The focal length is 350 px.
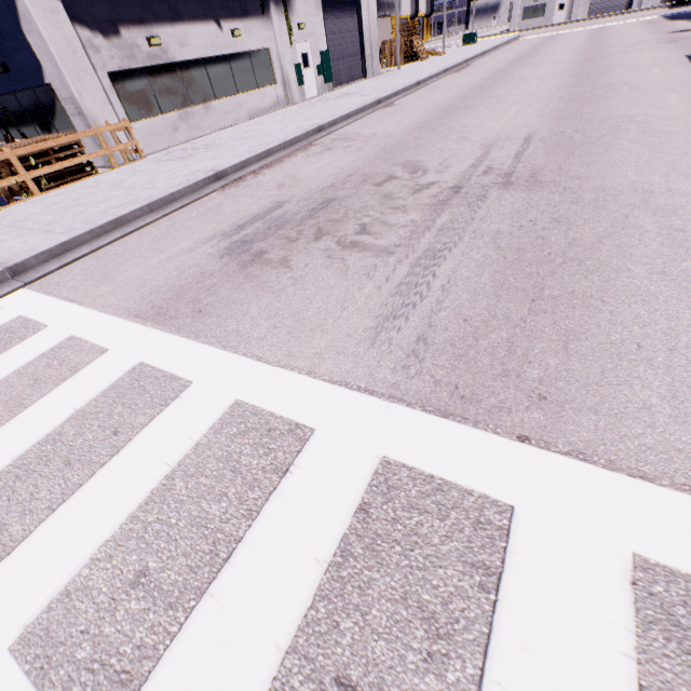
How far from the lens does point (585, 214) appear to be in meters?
4.71

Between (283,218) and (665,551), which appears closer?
(665,551)

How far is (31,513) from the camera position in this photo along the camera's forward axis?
2484 millimetres

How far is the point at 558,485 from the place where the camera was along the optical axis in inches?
82.8

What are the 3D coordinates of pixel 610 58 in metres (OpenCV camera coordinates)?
(12.08, -13.07, 15.75)

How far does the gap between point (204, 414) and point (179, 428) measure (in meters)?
0.22

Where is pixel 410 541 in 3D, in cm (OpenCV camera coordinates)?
(38, 113, 199)

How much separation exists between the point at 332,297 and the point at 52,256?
5618 millimetres

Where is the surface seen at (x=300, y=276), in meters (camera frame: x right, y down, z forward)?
(-0.59, -0.90, 4.54)

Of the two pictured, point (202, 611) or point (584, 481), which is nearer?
point (202, 611)

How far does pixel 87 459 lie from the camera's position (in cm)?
278

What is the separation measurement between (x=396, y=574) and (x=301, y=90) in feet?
78.9

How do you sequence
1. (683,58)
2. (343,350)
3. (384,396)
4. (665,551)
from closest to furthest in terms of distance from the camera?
(665,551) → (384,396) → (343,350) → (683,58)

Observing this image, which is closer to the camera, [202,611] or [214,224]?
[202,611]

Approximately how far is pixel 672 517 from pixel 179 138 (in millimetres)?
17769

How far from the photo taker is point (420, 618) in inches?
67.9

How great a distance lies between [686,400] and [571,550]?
1478 mm

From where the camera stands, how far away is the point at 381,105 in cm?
1471

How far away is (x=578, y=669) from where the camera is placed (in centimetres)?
151

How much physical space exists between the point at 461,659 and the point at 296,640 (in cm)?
79

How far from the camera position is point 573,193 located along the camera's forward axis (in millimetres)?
5266

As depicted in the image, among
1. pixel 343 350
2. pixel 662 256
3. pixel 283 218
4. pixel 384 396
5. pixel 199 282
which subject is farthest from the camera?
pixel 283 218

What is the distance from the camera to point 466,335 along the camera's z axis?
3.23m
